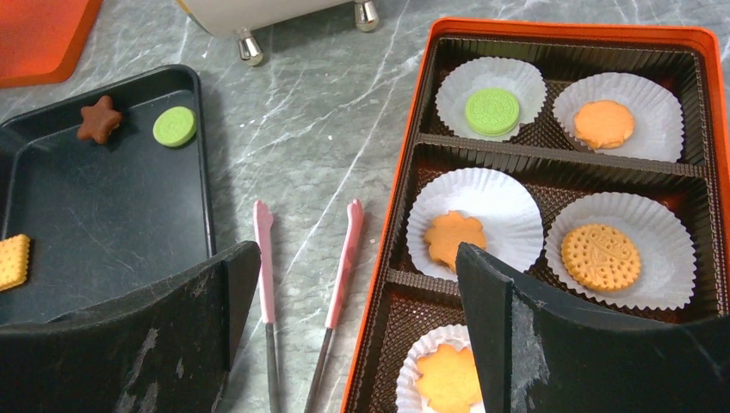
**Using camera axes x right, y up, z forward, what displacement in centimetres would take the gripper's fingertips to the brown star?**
(-26.6, 10.6, 22.4)

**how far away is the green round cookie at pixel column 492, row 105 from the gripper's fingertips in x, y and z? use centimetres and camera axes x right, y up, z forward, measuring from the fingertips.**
(10.7, 10.2, 16.3)

